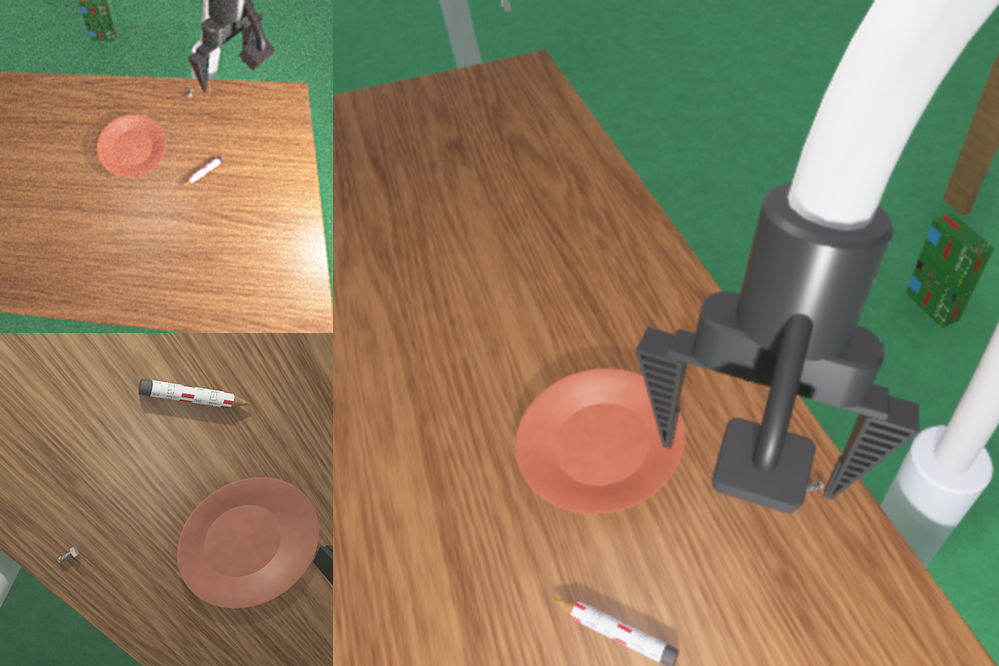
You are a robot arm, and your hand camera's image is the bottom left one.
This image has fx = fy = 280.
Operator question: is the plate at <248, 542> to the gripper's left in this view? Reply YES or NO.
NO
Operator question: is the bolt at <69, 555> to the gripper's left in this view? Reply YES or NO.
YES
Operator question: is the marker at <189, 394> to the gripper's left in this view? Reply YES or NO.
NO
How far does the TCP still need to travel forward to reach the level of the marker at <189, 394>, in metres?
About 0.271 metres
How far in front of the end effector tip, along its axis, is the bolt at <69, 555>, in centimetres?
About 22.5 centimetres
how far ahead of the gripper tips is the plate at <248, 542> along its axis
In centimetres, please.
About 25.4 centimetres
